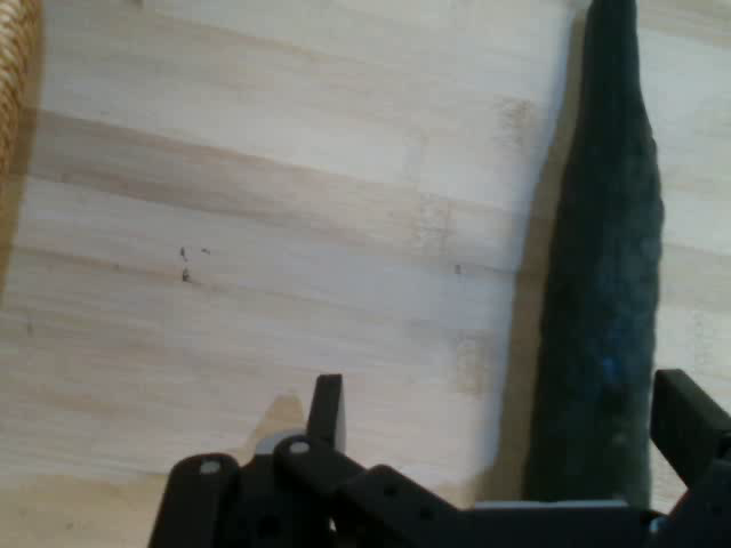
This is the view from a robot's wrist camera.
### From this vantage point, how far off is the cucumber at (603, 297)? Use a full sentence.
From the viewpoint of this photo, the cucumber at (603, 297) is 23.7 cm away.

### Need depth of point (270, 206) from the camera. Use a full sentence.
From the viewpoint of this photo, point (270, 206) is 24.0 cm away.

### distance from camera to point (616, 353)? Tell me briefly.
Point (616, 353) sits 23.1 cm from the camera.

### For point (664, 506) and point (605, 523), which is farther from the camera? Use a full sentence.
Checking point (664, 506) against point (605, 523), the farther from the camera turns out to be point (664, 506).

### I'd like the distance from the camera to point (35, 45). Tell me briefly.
The depth of point (35, 45) is 24.2 cm.

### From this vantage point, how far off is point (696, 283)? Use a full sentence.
From the look of it, point (696, 283) is 26.0 cm from the camera.

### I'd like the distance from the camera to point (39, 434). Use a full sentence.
From where the picture was taken, point (39, 434) is about 20.7 cm away.

